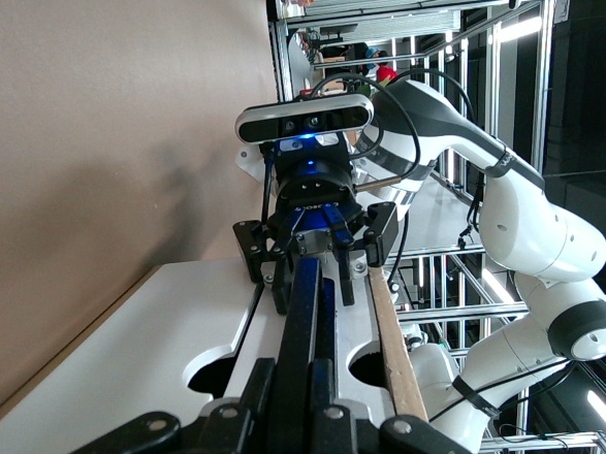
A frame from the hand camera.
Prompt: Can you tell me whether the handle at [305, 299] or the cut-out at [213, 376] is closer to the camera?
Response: The handle

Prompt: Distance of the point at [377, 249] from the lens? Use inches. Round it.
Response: 12 inches

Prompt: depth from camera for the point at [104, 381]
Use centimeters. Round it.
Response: 21 centimeters

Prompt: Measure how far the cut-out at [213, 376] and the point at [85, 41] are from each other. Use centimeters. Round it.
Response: 26 centimeters

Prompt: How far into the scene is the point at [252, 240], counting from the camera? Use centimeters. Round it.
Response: 30 centimeters

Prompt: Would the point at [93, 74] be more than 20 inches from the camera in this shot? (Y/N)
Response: N

